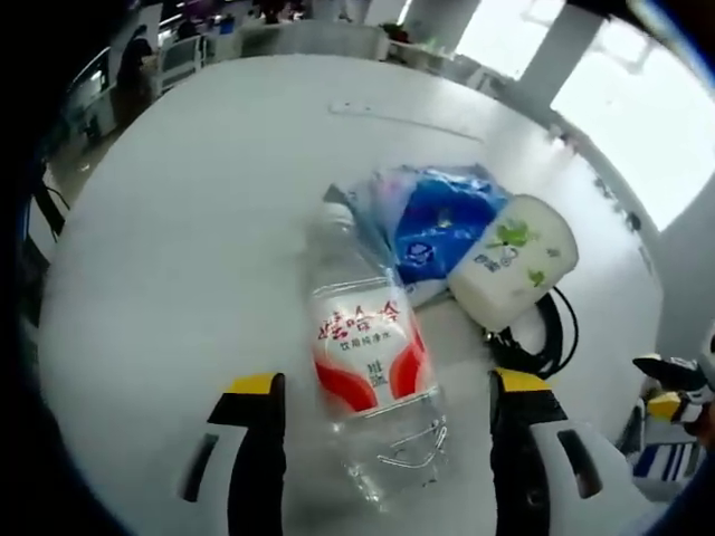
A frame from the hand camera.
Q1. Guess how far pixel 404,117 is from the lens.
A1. Approximately 33.0 cm.

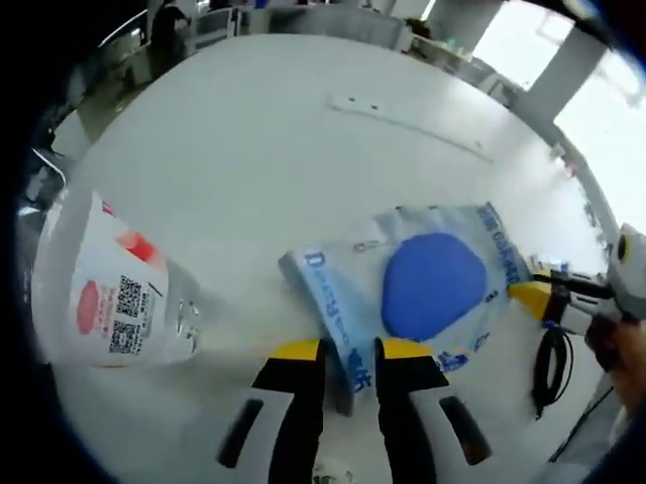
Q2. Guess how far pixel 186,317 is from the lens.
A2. Approximately 8.3 cm.

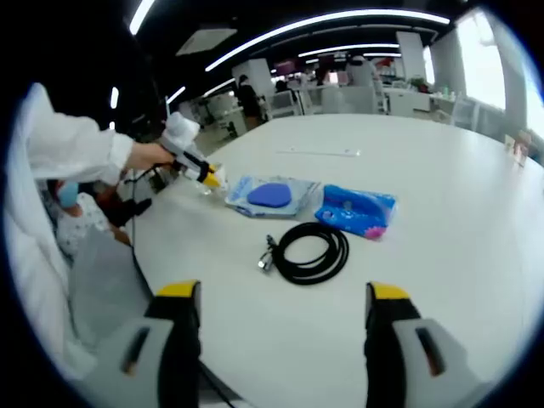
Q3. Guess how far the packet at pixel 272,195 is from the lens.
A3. Approximately 38.9 cm.

